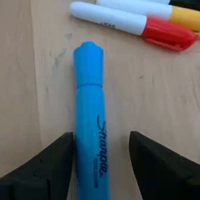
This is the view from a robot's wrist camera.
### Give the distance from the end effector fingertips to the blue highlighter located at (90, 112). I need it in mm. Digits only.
24

